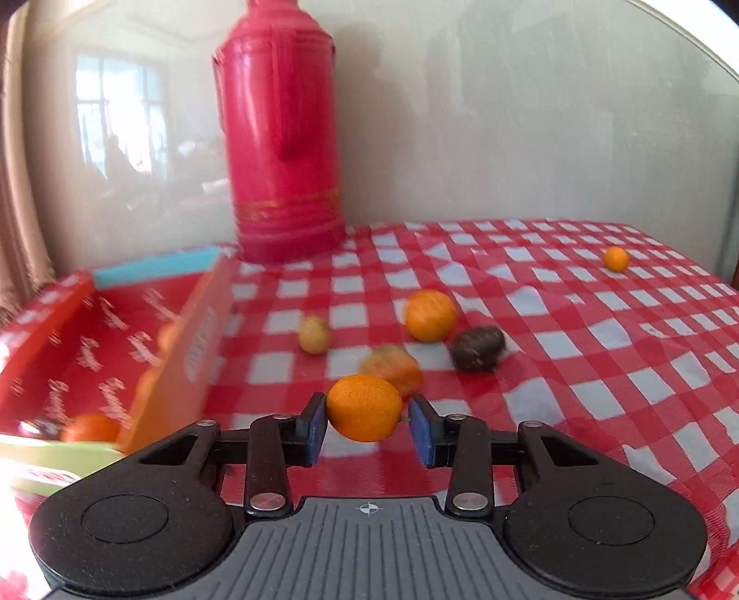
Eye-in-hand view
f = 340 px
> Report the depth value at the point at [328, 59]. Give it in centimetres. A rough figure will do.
32 cm
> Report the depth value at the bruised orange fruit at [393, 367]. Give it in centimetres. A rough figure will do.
19 cm
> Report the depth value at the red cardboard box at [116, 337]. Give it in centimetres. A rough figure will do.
27 cm
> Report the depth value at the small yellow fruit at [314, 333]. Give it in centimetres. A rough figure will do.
24 cm
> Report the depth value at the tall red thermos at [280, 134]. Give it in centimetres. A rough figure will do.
32 cm
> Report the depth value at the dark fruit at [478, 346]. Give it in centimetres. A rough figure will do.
21 cm
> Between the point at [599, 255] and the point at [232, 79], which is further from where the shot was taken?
the point at [599, 255]
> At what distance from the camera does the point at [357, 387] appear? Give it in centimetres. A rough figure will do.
13 cm
